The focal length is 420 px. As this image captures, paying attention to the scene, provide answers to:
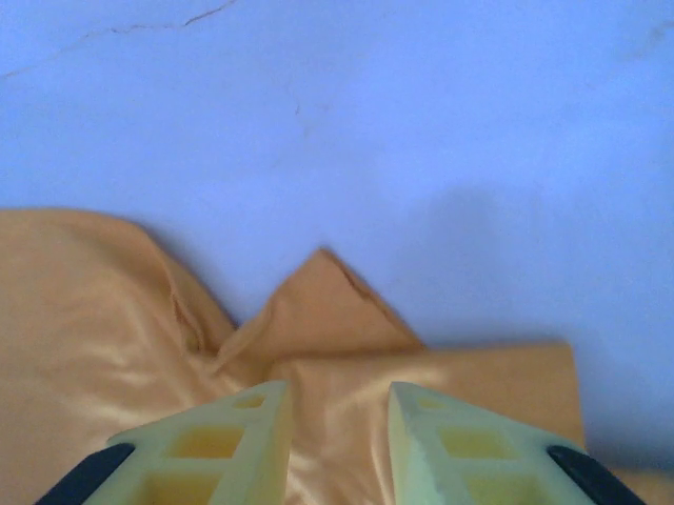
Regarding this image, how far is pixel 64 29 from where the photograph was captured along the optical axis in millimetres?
243

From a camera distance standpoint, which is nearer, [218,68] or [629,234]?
[629,234]

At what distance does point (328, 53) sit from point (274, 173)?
6.4 cm

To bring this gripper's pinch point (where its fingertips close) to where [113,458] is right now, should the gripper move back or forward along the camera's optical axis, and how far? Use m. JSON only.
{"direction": "back", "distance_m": 0.034}

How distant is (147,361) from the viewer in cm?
24.7

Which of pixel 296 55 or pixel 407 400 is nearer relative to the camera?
pixel 407 400

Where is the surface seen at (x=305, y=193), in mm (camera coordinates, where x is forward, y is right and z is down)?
(210, -15, -30)

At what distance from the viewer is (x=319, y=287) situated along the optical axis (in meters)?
0.21

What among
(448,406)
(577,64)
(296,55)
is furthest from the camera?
(296,55)

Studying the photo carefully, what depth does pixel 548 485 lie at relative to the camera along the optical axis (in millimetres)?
55

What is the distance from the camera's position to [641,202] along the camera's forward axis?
0.17 meters

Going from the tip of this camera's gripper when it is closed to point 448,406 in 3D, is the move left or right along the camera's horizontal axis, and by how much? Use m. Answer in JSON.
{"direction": "right", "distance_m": 0.020}

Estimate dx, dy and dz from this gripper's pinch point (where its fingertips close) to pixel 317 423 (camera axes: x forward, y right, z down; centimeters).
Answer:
(12.1, -1.0, 5.5)

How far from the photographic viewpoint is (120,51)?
23.3 centimetres

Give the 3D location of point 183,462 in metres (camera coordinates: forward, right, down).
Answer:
(0.059, -0.022, 0.030)

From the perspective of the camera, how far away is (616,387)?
0.590ft

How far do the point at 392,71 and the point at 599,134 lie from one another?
0.09 meters

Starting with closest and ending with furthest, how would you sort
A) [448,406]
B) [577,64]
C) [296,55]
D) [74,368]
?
[448,406] < [577,64] < [296,55] < [74,368]

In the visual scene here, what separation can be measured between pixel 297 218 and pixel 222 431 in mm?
149

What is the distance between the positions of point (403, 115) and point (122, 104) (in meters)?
0.16

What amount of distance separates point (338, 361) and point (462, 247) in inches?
3.31

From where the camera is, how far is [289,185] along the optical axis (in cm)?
21.2

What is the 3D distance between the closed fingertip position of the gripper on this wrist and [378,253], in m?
0.12

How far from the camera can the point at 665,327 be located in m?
0.17

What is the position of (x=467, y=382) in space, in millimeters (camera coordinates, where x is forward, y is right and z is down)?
(195, 63, 62)

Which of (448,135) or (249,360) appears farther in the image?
(249,360)

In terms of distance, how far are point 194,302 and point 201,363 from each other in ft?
0.11
